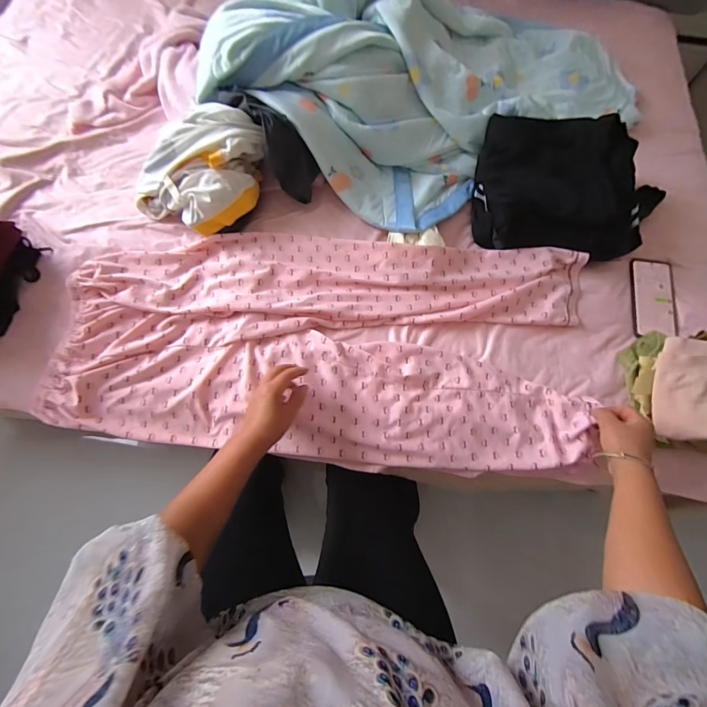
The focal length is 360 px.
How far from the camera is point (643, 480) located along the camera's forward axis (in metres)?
0.44

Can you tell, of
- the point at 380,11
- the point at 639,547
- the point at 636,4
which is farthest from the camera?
the point at 636,4

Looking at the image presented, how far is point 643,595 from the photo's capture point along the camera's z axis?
0.33 m

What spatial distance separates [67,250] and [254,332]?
0.41 meters

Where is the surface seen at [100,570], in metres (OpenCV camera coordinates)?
(-0.244, 0.210, 0.343)

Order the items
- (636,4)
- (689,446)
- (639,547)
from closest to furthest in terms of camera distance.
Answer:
1. (639,547)
2. (689,446)
3. (636,4)

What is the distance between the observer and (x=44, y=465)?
1.29m

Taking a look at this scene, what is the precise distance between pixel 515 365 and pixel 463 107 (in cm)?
53.2

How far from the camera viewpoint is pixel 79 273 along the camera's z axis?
61.2 centimetres

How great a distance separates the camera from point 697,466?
1.891ft

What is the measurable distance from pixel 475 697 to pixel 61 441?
5.173 ft

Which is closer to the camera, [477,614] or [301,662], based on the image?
[301,662]

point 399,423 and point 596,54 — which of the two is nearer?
point 399,423

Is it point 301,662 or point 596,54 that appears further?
point 596,54

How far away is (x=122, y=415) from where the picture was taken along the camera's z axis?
600 millimetres

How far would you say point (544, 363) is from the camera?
0.64m

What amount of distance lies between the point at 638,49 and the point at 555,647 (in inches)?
52.45

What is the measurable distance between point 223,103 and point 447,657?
33.76 inches

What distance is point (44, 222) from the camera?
0.69m

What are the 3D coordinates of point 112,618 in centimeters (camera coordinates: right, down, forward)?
(-19.8, 21.8, 29.2)

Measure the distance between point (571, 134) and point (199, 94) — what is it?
669mm

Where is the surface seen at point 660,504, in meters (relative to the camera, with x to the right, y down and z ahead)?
(0.359, 0.177, 0.416)

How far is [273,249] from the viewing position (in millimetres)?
675
